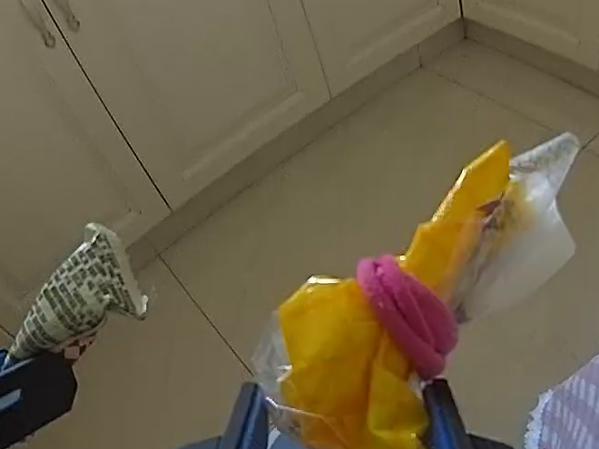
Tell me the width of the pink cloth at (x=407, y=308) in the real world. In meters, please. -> 0.013
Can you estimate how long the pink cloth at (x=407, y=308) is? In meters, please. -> 0.027
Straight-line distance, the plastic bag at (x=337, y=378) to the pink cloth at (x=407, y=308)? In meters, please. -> 0.020
